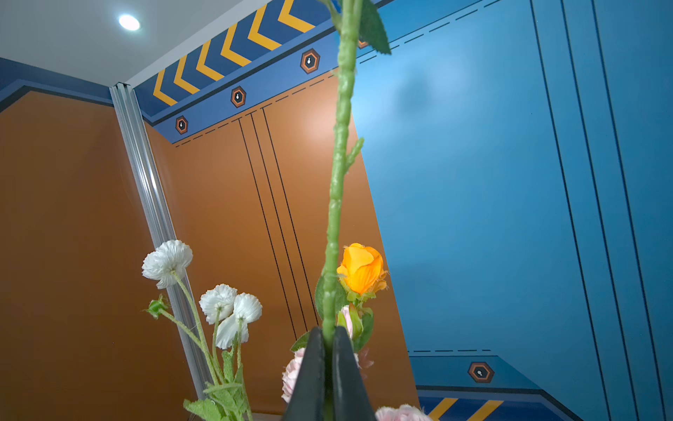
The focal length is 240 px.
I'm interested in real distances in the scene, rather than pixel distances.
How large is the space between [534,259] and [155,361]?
91.0 cm

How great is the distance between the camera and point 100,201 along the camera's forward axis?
58.8 centimetres

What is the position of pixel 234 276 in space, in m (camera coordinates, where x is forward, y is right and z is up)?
(0.658, -0.262, -0.191)

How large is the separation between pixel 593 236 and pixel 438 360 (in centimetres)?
35.5

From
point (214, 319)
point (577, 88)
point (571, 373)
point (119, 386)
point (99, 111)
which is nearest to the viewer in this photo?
point (214, 319)

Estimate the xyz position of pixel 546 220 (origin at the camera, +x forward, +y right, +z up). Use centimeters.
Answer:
(41.4, 38.3, -2.8)

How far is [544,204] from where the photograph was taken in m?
0.412

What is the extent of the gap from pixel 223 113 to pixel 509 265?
2.305 ft

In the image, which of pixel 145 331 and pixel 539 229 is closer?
pixel 539 229

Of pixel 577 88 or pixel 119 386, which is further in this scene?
pixel 119 386

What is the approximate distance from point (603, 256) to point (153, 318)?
3.259 feet

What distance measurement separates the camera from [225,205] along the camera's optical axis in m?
0.635

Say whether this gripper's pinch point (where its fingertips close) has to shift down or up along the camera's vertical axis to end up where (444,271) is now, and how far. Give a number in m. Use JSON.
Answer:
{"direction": "down", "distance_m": 0.078}

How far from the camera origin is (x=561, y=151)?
39.4 cm

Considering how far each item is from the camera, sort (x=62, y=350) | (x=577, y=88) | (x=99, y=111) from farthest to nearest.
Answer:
1. (x=99, y=111)
2. (x=62, y=350)
3. (x=577, y=88)

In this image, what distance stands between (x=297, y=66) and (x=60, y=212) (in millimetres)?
602

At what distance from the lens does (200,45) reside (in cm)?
59.4

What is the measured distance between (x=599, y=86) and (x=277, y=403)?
951 mm

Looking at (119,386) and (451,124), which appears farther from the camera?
(119,386)

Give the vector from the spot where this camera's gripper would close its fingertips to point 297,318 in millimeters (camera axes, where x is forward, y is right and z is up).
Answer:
(515, -80, -228)

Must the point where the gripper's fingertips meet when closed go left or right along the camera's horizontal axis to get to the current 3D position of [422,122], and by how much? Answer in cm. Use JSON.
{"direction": "right", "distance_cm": 18.4}

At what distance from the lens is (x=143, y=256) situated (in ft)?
2.133

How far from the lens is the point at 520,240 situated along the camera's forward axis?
0.430m

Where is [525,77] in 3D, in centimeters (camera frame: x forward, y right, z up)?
(39.7, 33.2, 19.8)

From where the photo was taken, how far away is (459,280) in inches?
18.61

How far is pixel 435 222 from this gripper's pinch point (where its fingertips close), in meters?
0.435

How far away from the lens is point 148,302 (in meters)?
0.640
